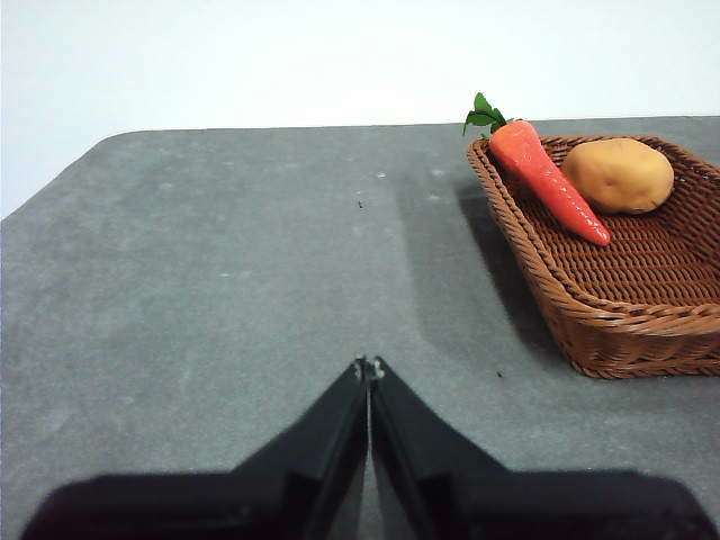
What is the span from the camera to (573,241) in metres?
0.417

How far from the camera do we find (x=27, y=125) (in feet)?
2.340

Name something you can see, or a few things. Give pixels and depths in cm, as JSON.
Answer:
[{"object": "wicker basket", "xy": [630, 326], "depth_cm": 24.7}, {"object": "round orange-yellow fruit", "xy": [618, 173], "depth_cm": 42.9}]

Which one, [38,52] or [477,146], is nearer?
[477,146]

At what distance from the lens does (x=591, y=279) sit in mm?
370

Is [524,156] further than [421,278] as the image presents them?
Yes

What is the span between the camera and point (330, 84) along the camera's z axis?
0.715 metres

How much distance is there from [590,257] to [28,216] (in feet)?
1.654

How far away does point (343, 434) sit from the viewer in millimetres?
91

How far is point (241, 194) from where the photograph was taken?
0.531 meters

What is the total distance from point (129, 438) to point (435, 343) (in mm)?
183

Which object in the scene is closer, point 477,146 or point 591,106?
point 477,146

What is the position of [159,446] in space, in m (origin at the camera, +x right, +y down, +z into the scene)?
(-0.107, 0.090, 0.262)

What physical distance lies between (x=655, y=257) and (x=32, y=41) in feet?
2.506

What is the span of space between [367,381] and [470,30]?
2.263 feet

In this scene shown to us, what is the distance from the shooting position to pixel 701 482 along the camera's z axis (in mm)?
243

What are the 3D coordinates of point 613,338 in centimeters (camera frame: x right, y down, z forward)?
(12.6, 3.5, 26.4)

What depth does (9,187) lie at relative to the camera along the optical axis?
75.5 centimetres
